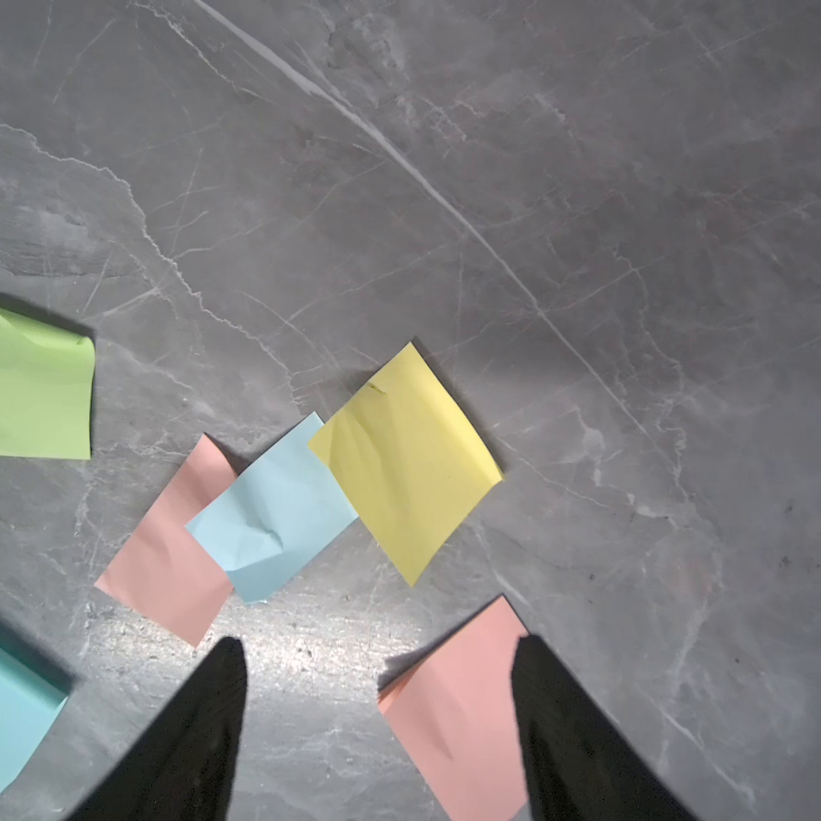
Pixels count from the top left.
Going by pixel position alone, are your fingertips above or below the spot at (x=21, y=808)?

above

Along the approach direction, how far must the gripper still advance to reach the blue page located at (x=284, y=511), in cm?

~11.3 centimetres

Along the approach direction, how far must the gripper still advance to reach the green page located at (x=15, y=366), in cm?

~14.6 centimetres

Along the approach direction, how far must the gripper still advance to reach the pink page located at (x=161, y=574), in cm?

~9.0 centimetres

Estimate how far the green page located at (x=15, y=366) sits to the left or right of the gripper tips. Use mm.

left: 176 millimetres

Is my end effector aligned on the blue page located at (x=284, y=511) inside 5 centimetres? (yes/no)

no

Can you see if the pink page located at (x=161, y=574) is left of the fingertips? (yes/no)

yes

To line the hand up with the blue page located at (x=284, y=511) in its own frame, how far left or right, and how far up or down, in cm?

left: 4.1 centimetres, then down: 5.6 centimetres

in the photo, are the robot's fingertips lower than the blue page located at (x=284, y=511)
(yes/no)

yes

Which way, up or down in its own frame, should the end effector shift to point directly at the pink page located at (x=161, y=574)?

down

